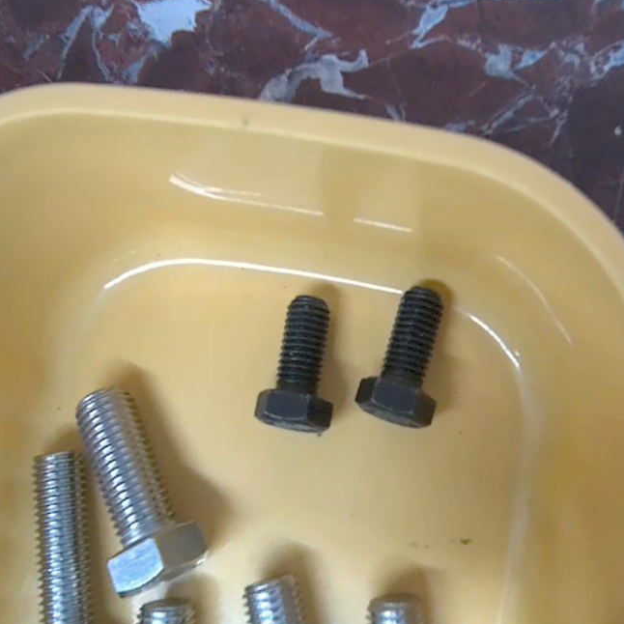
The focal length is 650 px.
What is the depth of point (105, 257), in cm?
18.0
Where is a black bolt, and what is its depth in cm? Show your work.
Location: (291, 405)
Endpoints: (290, 429), (312, 296)
Size in the image = √((312 - 290)² + (429 - 296)²) = 135 px
Real size ≈ 3.3 cm
Depth = focal length · real size / size in the image = 650 · 3.3 / 135 = 15.9 cm
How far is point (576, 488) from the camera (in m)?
0.145
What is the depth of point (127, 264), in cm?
18.4
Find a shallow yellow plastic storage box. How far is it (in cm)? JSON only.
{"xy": [98, 236], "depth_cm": 17.2}
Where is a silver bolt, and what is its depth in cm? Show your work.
Location: (162, 546)
Endpoints: (93, 392), (165, 580)
Size in the image = √((165 - 93)² + (580 - 392)²) = 201 px
Real size ≈ 5.1 cm
Depth = focal length · real size / size in the image = 650 · 5.1 / 201 = 16.5 cm
